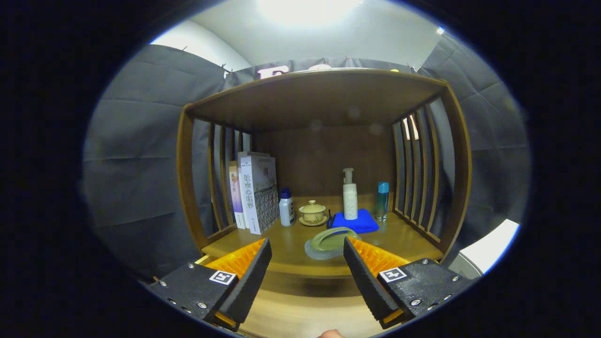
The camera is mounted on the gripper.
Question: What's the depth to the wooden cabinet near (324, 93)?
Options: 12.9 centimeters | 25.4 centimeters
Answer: 25.4 centimeters

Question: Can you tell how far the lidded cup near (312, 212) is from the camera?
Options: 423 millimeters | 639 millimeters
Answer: 423 millimeters

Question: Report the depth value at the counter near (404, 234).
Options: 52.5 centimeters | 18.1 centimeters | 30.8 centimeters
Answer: 30.8 centimeters

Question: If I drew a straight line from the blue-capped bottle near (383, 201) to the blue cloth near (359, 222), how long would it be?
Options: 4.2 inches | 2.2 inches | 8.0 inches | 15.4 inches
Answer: 4.2 inches

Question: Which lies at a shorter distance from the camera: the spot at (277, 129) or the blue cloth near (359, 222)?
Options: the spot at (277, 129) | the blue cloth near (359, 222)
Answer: the blue cloth near (359, 222)

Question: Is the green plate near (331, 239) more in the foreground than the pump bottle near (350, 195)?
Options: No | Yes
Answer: Yes

